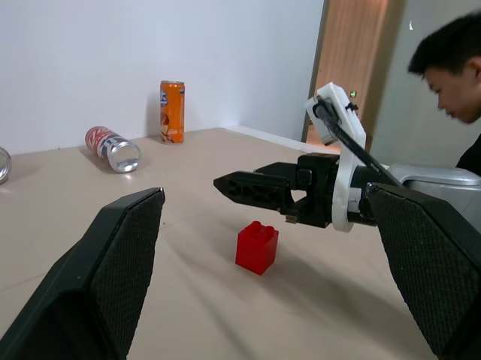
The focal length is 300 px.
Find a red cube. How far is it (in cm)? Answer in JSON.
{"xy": [257, 246], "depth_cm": 29.0}
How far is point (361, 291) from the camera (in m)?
0.290
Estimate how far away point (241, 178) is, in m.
0.263
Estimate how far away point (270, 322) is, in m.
0.246
